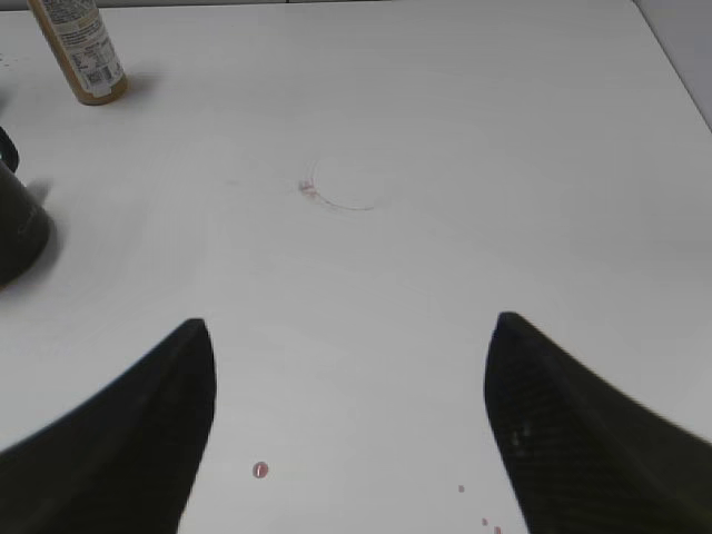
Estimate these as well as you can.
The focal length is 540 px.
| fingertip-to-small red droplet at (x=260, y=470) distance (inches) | 8.8 |
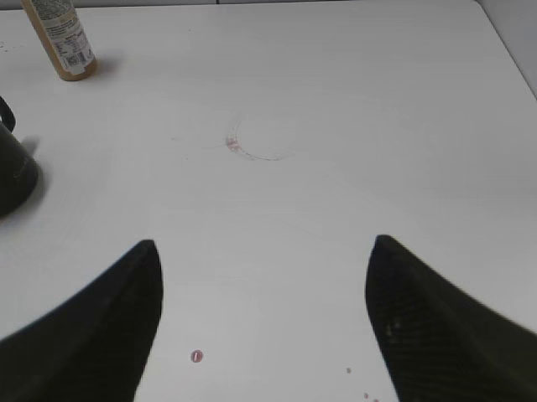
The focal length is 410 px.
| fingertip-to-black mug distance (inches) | 14.0 |
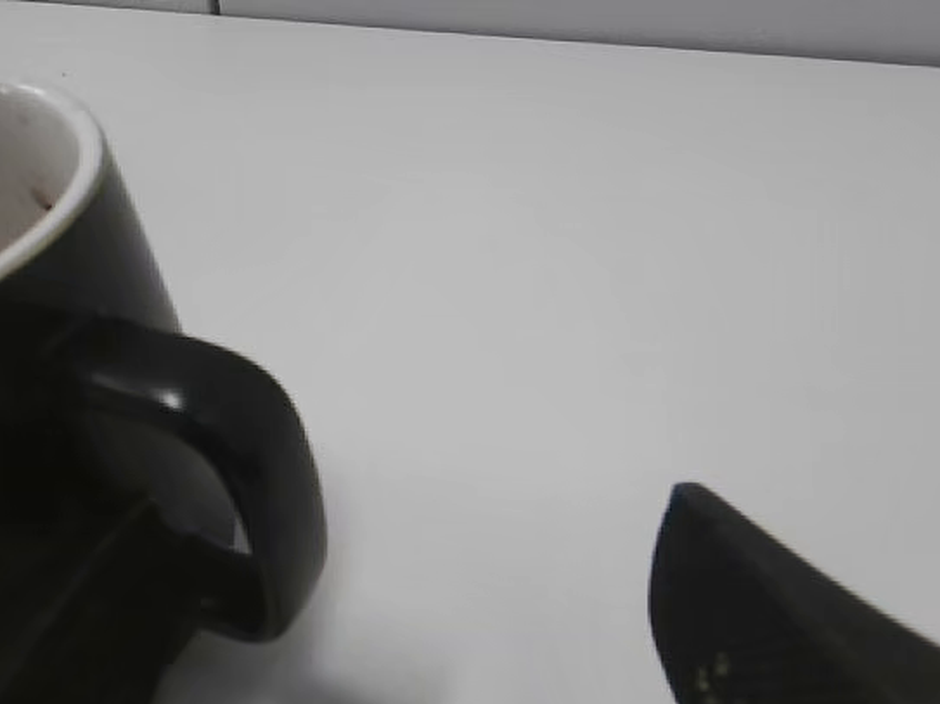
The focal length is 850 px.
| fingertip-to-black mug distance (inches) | 2.1 |
